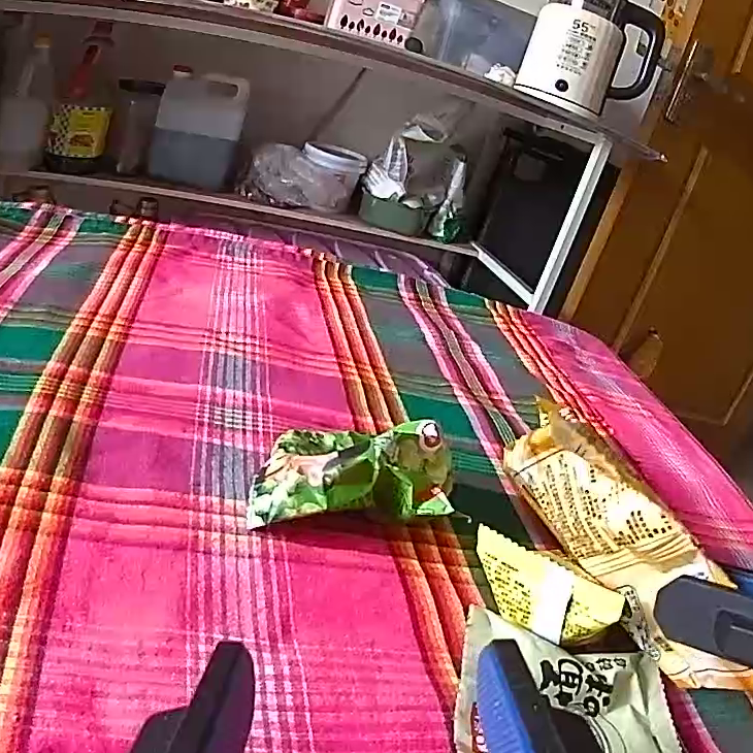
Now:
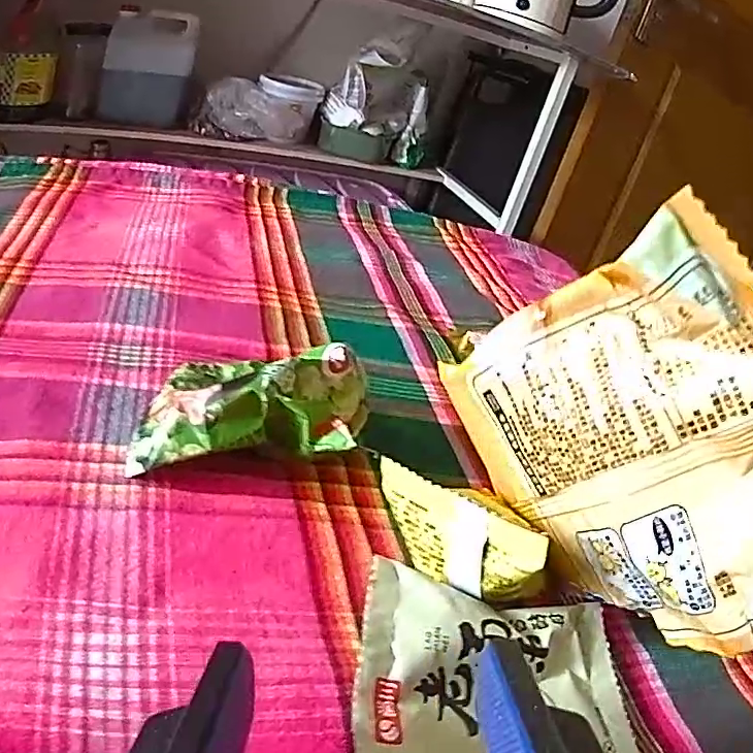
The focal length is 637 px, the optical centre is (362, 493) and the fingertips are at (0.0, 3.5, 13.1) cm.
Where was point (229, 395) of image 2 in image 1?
[346, 462]
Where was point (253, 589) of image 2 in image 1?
[365, 631]
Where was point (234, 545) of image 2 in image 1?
[346, 593]
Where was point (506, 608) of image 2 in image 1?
[579, 651]
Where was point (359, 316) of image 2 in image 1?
[428, 392]
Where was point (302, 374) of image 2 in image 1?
[402, 447]
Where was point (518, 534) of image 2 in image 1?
[599, 593]
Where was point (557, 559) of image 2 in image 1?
[620, 612]
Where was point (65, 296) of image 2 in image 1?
[164, 357]
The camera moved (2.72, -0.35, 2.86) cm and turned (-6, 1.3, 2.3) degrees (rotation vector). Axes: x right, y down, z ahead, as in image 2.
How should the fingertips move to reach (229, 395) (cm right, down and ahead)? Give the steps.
Same point in image 1: (346, 462)
Lens distortion: small
Corrected for the turn = (346, 462) rotated by (6, -1.3, -2.3) degrees = (329, 395)
Shift in x = 329 - 229 = 100 px
Pixels from centre = 329 - 362 = -33 px
Depth = (focal length * move right - pixels from centre * move ahead) / shift = (637 * 2.72 - (-33) * 2.86) / 100 = (1732.64 - (-94.38)) / 100 = 1827.02 / 100 = 18.3 cm
Right of the camera = (x - centre x) * depth / focal length = (229 - 362) * 18.3 / 637 = -3.8 cm
Down from the camera = (y - centre y) * depth / focal length = (395 - 493) * 18.3 / 637 = -2.8 cm
Offset = (right, down, depth) - fingertips = (-3.8, -2.8, 18.3) - (0.0, 3.5, 13.1) = (-3.8, -6.3, 5.2) cm
Would closing now pinch that exact spot? no
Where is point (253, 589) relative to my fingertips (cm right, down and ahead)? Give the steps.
Same point in image 1: (365, 631)
Lens distortion: small
Corrected for the turn = (365, 631) rotated by (6, -1.3, -2.3) degrees = (355, 563)
Shift in x = 355 - 253 = 102 px
Pixels from centre = 355 - 362 = -7 px
Depth = (focal length * move right - pixels from centre * move ahead) / shift = (637 * 2.72 - (-7) * 2.86) / 102 = (1732.64 - (-20.02)) / 102 = 1752.66 / 102 = 17.2 cm
Right of the camera = (x - centre x) * depth / focal length = (253 - 362) * 17.2 / 637 = -2.9 cm
Down from the camera = (y - centre y) * depth / focal length = (589 - 493) * 17.2 / 637 = 2.6 cm
Offset = (right, down, depth) - fingertips = (-2.9, 2.6, 17.2) - (0.0, 3.5, 13.1) = (-2.9, -0.9, 4.1) cm
Would closing now pinch that exact spot? no
